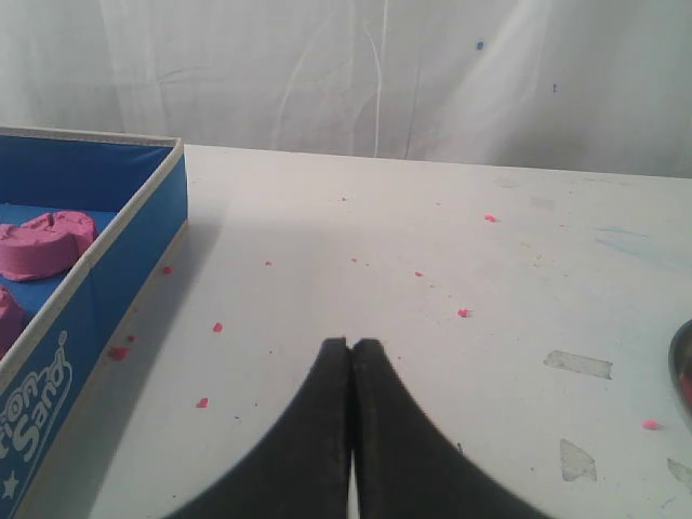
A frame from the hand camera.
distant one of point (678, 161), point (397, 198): Point (678, 161)
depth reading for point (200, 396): 0.340 meters
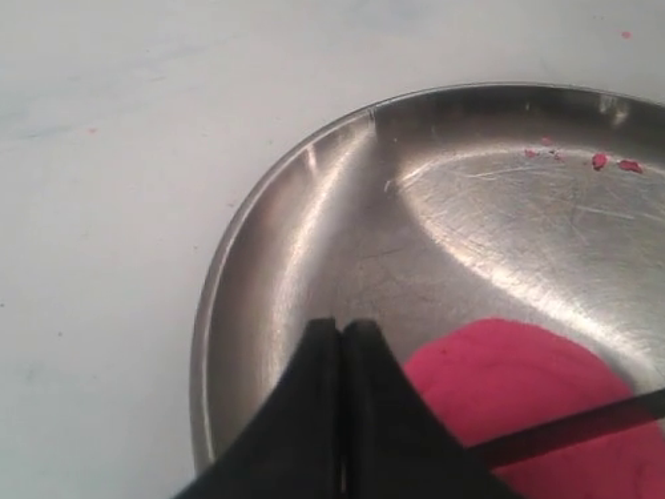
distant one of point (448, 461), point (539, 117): Point (539, 117)
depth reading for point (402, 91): 0.286 meters
